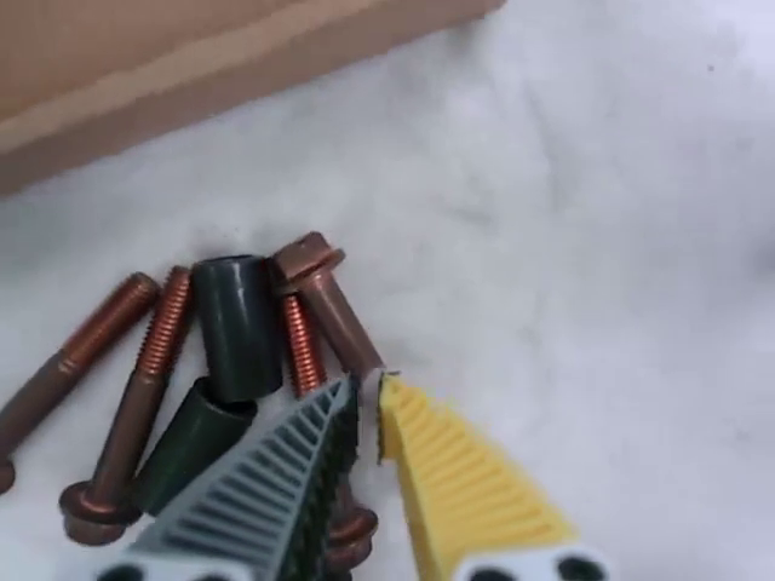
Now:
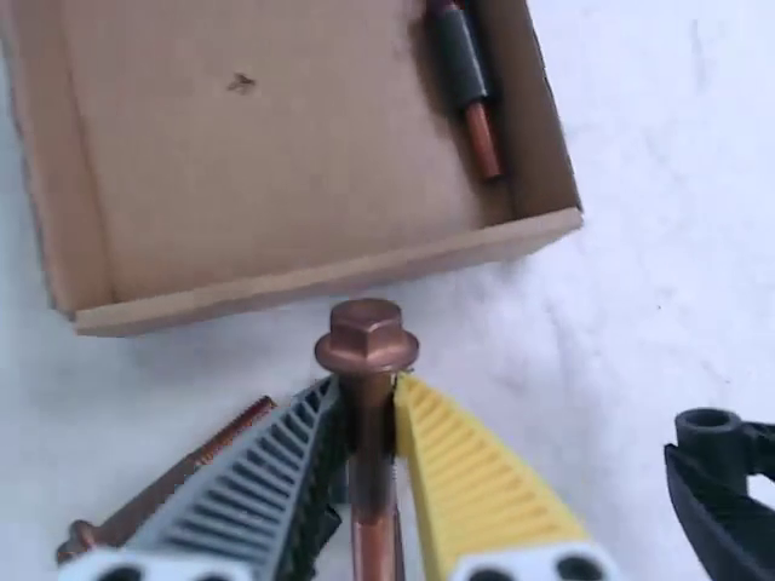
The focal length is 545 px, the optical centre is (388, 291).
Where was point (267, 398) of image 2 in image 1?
[139, 275]
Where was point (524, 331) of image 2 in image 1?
[495, 134]
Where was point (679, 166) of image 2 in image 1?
out of view
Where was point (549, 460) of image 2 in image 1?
[531, 307]
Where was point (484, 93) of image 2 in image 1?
out of view
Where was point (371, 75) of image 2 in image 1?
out of view
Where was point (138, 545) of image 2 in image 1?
on the gripper
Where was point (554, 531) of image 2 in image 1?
on the gripper
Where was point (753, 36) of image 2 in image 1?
out of view
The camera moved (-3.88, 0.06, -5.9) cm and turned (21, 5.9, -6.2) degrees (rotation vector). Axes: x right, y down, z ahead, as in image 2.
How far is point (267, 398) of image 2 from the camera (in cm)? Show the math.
Match in image 1: (139, 275)
Lens distortion: small
With the camera's turn undone = (139, 275) rotated by (-21, -5.9, 6.2) degrees = (44, 453)
Parallax in x = 44 - 267 = -223 px
Pixels from centre = 44 - 388 = -344 px
Depth = (focal length * move right - pixels from centre * move ahead) / parallax = (545 * (-3.88) - (-344) * (-5.9)) / (-223) = (-2114.6 - 2029.6) / (-223) = -4144.2 / (-223) = 18.6 cm
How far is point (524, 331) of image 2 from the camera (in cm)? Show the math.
Match in image 1: (495, 134)
Lens distortion: small
With the camera's turn undone = (495, 134) rotated by (-21, -5.9, 6.2) degrees = (440, 347)
Parallax in x = 440 - 524 = -84 px
Pixels from centre = 440 - 388 = 52 px
Depth = (focal length * move right - pixels from centre * move ahead) / parallax = (545 * (-3.88) - 52 * (-5.9)) / (-84) = (-2114.6 - (-306.8)) / (-84) = -1807.8 / (-84) = 21.5 cm
